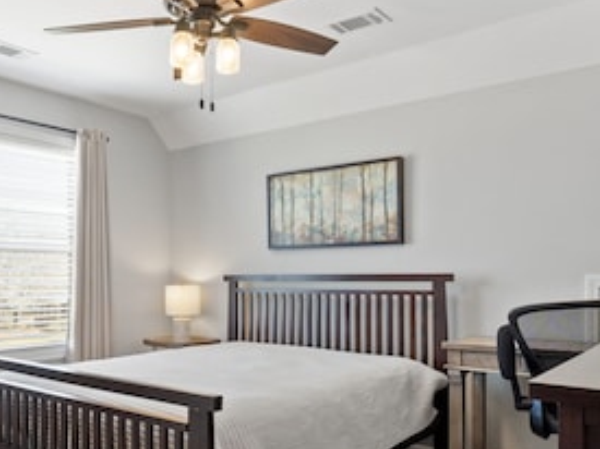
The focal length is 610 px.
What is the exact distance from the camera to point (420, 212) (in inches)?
173

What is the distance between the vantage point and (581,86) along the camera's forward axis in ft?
13.0

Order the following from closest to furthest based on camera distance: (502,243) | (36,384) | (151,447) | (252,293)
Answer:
(151,447)
(36,384)
(502,243)
(252,293)

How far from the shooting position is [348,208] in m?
4.63

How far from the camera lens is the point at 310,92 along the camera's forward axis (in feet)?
15.4

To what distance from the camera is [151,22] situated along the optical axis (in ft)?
8.41

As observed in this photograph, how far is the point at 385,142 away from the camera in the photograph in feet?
15.0

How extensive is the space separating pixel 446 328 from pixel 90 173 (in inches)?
112

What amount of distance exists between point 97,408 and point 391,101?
9.88 ft

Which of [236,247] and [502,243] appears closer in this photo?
[502,243]

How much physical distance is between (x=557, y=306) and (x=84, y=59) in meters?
3.12

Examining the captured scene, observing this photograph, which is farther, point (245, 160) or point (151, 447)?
point (245, 160)

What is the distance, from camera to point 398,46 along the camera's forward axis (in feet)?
13.6

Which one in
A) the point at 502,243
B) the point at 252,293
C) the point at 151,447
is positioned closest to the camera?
the point at 151,447

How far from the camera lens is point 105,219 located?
4782 mm

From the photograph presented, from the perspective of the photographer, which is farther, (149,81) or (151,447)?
(149,81)

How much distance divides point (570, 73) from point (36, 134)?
356 cm

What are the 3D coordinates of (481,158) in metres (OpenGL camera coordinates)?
(1.12, 0.41, -4.24)

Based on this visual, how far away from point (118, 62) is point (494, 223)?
8.67 ft

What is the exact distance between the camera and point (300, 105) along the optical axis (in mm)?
4823

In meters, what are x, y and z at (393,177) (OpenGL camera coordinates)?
(0.61, 0.31, -4.47)

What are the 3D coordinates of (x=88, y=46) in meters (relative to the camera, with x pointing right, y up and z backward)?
(-1.32, 1.09, -3.73)

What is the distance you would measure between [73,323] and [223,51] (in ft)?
9.14
